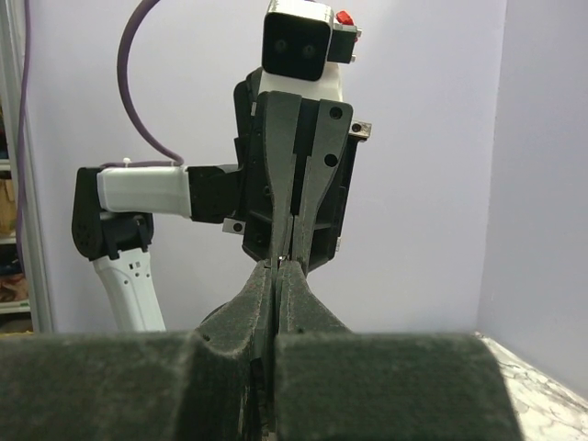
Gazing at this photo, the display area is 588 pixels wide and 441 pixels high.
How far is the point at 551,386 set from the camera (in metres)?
0.74

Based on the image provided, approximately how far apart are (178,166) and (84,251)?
21.5 centimetres

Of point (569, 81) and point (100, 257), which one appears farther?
point (569, 81)

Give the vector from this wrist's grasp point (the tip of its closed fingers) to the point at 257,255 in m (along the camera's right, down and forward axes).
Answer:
(-0.017, 0.000, 0.062)

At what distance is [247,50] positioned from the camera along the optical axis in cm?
73.2

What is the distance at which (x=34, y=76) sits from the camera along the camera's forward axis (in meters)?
0.65

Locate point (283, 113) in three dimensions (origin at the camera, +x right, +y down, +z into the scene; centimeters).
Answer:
(-0.8, -6.5, 21.2)

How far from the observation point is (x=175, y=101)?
0.72m

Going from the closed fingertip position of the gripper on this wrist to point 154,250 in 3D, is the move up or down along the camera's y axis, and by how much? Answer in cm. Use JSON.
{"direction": "down", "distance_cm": 3.8}

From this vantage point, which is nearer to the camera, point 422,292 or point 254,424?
point 254,424

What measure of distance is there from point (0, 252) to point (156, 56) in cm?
205.3

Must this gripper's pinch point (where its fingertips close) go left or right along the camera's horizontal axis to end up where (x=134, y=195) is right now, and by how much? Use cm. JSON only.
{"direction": "left", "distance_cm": 19.0}

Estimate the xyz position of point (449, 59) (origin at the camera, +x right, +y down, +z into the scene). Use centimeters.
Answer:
(35.6, -38.2, 83.2)

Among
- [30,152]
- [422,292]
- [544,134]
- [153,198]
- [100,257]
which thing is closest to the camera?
[153,198]

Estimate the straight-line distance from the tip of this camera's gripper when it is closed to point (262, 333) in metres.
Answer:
0.07

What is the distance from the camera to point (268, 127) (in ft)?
0.68

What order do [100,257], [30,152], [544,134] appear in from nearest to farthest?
1. [100,257]
2. [30,152]
3. [544,134]

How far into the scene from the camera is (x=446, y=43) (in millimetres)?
824

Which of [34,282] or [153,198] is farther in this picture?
[34,282]

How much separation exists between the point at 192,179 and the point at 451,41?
2.467ft

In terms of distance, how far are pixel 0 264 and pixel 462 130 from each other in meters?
2.50

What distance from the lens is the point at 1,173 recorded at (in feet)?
6.20

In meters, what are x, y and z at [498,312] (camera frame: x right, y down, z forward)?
(0.518, 0.230, 0.917)

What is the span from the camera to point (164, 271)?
0.78 meters

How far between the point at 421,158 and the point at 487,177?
0.20 metres

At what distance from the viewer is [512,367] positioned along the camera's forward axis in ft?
2.62

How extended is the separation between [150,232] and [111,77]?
0.36 m
